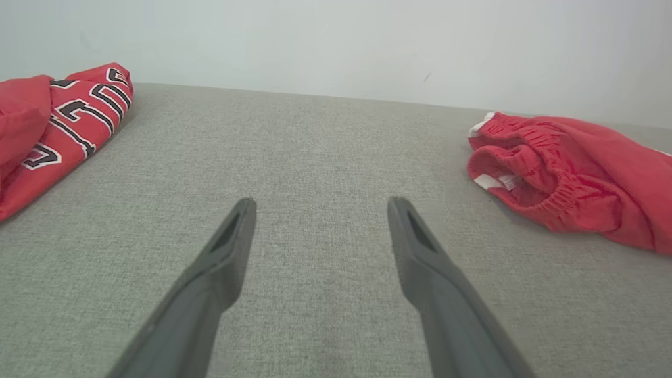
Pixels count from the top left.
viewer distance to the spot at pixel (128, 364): 55 millimetres
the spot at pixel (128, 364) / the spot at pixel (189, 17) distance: 595 millimetres
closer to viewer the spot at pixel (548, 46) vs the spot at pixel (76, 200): the spot at pixel (76, 200)
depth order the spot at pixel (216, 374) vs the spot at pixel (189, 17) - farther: the spot at pixel (189, 17)
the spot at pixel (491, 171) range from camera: 291 millimetres
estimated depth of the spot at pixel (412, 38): 573 millimetres
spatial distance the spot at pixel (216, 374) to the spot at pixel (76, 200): 172 millimetres
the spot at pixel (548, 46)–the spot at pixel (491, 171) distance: 464 millimetres
